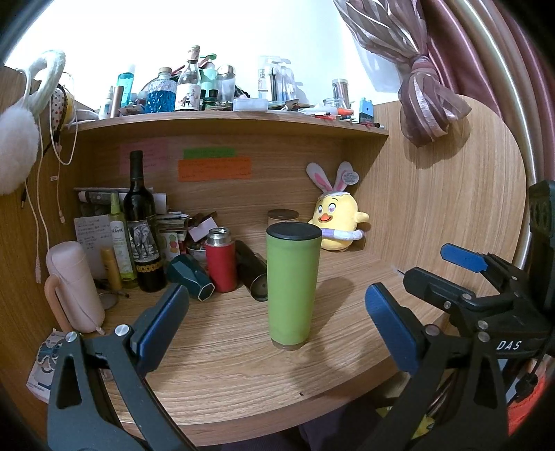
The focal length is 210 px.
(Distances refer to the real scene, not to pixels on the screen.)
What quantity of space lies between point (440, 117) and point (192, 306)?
59.5cm

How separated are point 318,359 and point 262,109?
0.42 m

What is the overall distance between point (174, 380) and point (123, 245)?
30.5cm

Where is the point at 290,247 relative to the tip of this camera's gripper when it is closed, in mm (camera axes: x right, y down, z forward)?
(14, -11, 97)

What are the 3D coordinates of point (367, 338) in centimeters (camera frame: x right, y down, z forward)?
(14.5, 18.4, 28.8)

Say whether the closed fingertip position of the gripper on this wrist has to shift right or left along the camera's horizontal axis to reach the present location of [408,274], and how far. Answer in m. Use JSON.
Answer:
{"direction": "right", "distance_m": 0.089}

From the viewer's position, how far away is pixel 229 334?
0.31 m

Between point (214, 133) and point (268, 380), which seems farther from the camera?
point (214, 133)

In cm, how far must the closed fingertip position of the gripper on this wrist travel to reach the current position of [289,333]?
17.5

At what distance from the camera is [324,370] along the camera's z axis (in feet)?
0.78

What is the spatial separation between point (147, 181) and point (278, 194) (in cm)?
39.8

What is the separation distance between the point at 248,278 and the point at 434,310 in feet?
1.30

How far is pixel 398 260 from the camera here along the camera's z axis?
51.1 centimetres

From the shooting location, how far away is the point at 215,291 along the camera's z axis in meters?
0.42

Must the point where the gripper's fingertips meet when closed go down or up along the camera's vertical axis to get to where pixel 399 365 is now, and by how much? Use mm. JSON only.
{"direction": "down", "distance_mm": 24}

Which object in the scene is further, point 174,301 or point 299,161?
point 299,161

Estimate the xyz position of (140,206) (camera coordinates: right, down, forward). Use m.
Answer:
(-0.266, -0.036, 0.351)

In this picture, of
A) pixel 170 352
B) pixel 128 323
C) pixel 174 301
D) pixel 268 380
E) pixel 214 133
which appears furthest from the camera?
pixel 214 133

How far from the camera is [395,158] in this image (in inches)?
19.18

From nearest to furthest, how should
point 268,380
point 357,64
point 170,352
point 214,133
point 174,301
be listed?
1. point 174,301
2. point 268,380
3. point 170,352
4. point 214,133
5. point 357,64

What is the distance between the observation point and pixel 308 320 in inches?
10.57

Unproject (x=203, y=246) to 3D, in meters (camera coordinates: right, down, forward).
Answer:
(-0.189, 0.053, 0.517)

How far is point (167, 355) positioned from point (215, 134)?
537 mm

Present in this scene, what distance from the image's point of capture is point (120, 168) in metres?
0.46

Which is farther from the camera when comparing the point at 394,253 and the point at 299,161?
the point at 299,161

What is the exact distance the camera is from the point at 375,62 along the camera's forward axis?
0.50 meters

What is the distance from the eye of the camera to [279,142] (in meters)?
0.61
